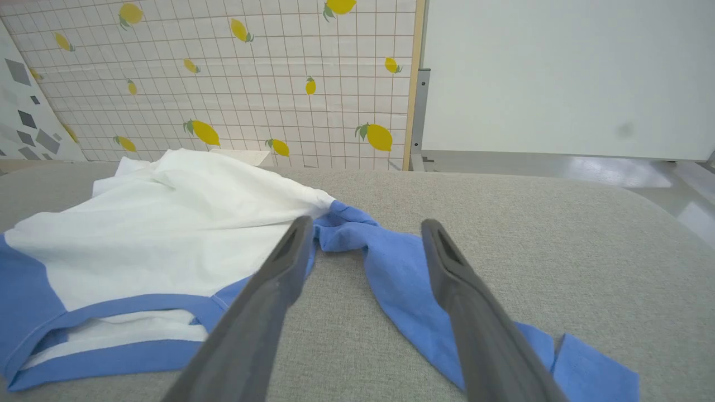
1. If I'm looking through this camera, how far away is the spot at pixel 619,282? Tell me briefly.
Relative to the camera, the spot at pixel 619,282 sits at a depth of 0.230 meters.
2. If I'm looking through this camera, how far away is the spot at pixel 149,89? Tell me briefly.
Relative to the camera, the spot at pixel 149,89 sits at a depth of 0.850 meters.
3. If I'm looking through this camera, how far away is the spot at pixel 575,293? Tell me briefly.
Relative to the camera, the spot at pixel 575,293 sits at a depth of 0.217 meters.
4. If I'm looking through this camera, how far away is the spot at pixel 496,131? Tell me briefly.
Relative to the camera, the spot at pixel 496,131 sits at a depth of 0.997 meters.
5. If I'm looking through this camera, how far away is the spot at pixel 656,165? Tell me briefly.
Relative to the camera, the spot at pixel 656,165 sits at a depth of 1.030 meters.
